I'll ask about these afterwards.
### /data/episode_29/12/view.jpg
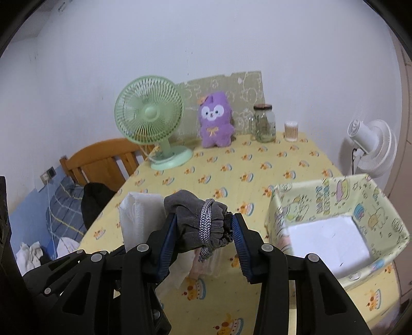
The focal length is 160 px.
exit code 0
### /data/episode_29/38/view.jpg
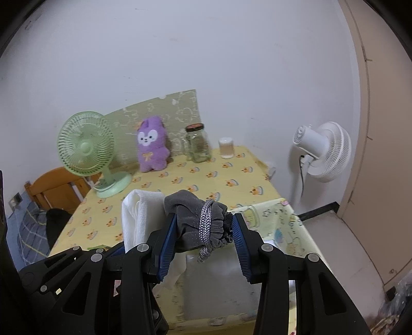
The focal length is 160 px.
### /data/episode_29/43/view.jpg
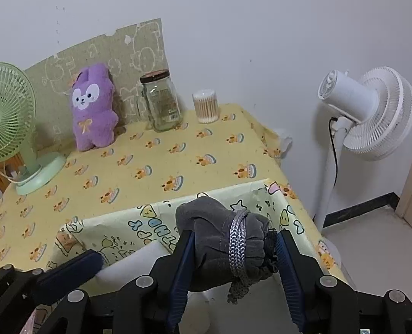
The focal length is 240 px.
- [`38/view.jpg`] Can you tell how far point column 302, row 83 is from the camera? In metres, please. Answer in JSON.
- {"result_m": 0.569}
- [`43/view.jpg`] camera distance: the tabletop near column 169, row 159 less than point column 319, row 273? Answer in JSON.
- {"result": false}
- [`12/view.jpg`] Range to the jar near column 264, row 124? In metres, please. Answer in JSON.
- {"result_m": 0.534}
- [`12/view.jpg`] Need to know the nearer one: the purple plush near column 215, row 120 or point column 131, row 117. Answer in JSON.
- {"result": "point column 131, row 117"}
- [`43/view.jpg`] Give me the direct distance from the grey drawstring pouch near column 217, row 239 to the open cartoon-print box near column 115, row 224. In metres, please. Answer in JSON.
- {"result_m": 0.112}
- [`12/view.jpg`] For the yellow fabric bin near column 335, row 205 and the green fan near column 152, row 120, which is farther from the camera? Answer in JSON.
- {"result": "green fan"}
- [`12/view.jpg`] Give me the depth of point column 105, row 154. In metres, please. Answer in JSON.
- {"result_m": 0.827}
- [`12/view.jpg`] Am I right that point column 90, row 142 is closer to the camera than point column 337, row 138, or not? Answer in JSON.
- {"result": false}
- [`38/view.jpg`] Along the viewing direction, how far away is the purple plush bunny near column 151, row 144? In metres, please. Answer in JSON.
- {"result_m": 0.587}
